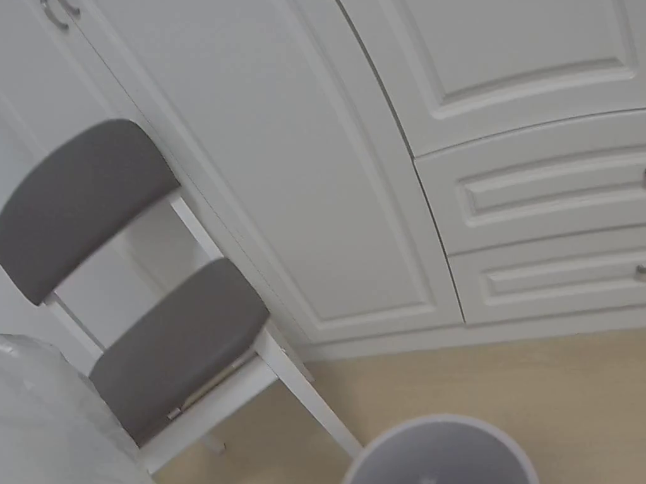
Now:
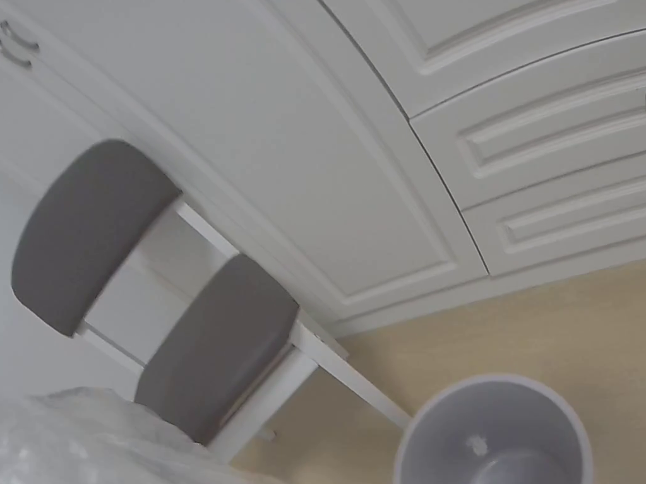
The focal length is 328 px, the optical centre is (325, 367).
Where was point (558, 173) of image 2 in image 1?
[546, 234]
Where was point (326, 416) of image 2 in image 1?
[280, 436]
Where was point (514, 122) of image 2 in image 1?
[513, 177]
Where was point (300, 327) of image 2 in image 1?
[267, 336]
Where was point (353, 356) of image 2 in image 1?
[318, 381]
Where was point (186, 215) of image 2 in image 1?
[179, 209]
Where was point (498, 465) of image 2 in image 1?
out of view
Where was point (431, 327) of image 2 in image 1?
[399, 365]
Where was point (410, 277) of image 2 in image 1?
[387, 312]
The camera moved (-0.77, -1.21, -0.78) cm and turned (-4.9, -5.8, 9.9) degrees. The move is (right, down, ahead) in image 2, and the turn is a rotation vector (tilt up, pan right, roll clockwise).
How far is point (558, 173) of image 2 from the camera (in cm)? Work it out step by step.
Match in image 1: (546, 234)
Lens distortion: too large to triangulate
Depth by eye ≈ 40.7 cm
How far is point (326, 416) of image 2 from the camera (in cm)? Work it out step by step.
Match in image 1: (280, 436)
Lens distortion: small
Without the rotation = (280, 436) rotated by (4.9, 5.8, -9.9) degrees = (324, 411)
Shift in y = 411 - 416 = -5 px, too small to triangulate
Depth by eye ≈ 87.1 cm
